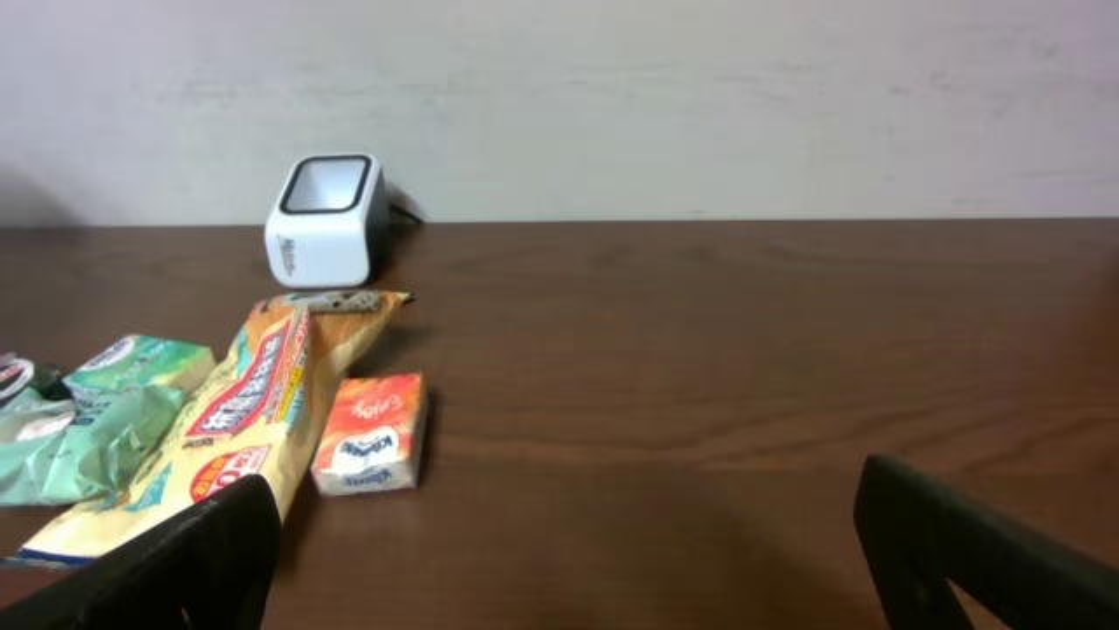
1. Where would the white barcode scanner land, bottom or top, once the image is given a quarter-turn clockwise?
top
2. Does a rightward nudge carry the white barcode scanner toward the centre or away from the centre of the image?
toward the centre
